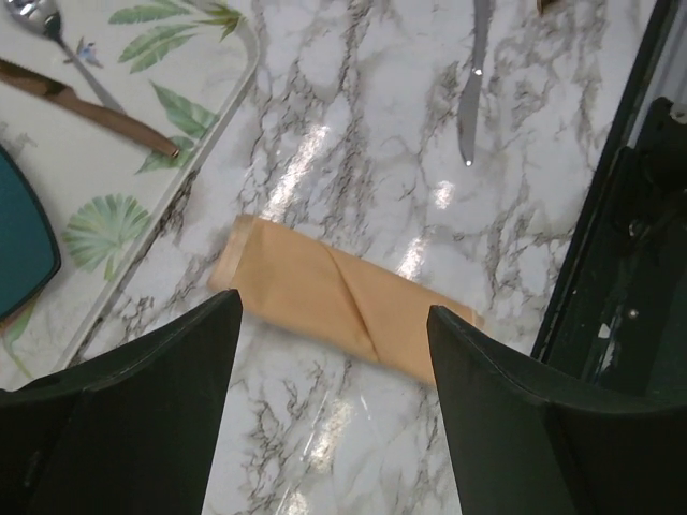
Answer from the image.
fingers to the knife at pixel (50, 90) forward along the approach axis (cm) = 25.7
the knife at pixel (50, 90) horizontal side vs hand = left
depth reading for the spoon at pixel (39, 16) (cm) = 34.9
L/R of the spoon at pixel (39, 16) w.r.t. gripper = left
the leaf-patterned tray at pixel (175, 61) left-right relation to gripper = left
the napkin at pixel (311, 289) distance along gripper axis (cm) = 13.6
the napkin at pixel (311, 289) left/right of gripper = left
